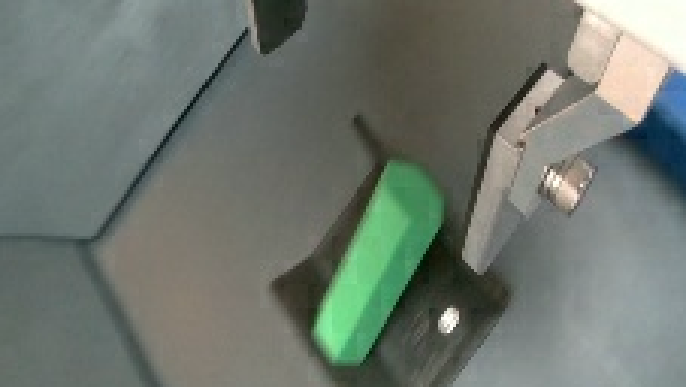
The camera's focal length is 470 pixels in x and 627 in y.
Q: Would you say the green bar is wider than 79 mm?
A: no
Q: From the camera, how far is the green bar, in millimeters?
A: Its depth is about 250 mm.
